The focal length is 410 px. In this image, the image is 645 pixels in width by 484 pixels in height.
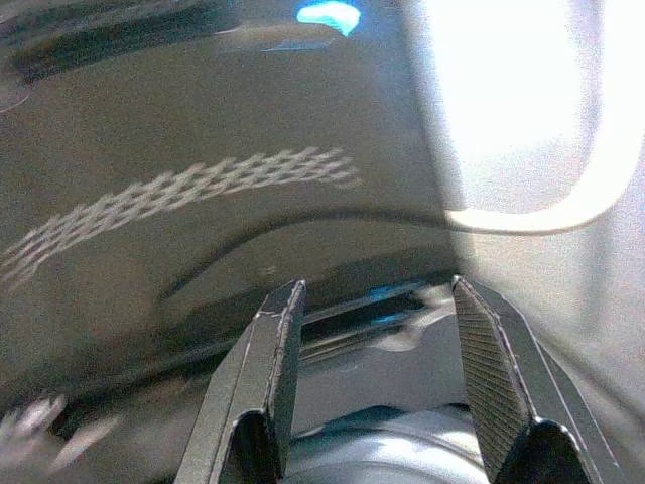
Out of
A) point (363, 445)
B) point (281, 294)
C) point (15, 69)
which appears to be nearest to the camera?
point (281, 294)

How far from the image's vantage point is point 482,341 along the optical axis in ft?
0.291

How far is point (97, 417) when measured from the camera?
1.107 ft

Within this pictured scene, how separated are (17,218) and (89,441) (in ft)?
0.600

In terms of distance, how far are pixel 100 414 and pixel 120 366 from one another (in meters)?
0.040

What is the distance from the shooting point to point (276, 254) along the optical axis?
1.131ft

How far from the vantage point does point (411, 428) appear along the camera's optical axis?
38.9 cm

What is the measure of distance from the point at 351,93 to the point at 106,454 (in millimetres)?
343

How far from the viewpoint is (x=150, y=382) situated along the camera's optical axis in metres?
0.347

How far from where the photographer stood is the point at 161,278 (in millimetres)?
337

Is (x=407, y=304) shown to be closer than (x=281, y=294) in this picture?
No

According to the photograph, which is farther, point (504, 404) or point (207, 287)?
point (207, 287)

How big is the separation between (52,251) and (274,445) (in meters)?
0.321

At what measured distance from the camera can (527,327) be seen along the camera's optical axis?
85 millimetres

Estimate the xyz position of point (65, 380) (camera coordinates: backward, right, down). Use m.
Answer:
(-0.356, -0.225, 0.118)

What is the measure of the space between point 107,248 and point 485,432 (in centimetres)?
31.4

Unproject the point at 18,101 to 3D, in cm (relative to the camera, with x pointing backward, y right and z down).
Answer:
(-29.3, -21.9, -10.2)

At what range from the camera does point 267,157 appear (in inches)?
12.46

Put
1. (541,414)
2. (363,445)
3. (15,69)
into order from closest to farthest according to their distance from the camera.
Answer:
(541,414) → (15,69) → (363,445)

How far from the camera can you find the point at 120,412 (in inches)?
13.32

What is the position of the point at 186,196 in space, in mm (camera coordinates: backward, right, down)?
(-318, -107, -37)

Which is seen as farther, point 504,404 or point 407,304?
point 407,304

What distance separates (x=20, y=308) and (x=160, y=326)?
0.107 metres
